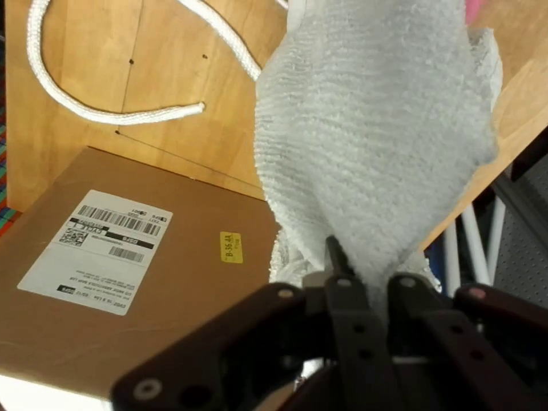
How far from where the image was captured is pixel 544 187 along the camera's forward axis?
48.99 inches

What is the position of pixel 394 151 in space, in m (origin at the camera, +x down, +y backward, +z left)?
(-0.019, -0.147, -0.042)

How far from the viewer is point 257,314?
0.360 ft

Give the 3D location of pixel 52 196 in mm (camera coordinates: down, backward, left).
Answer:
(-10, -482, 254)

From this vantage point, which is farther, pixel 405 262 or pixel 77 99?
pixel 77 99

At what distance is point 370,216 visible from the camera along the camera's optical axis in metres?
0.14

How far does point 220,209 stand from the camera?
54.8cm

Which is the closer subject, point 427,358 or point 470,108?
point 427,358

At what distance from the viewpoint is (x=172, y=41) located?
0.46 m

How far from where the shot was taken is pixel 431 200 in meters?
0.14

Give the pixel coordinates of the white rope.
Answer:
(109, 117)

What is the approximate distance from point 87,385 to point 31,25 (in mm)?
386

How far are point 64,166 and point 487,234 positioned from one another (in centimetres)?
118.0

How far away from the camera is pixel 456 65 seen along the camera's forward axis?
5.76 inches

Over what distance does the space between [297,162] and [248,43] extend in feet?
1.10

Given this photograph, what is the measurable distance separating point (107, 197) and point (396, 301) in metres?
0.45

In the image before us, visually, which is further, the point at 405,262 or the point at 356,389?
the point at 405,262

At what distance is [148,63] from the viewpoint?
48.3cm
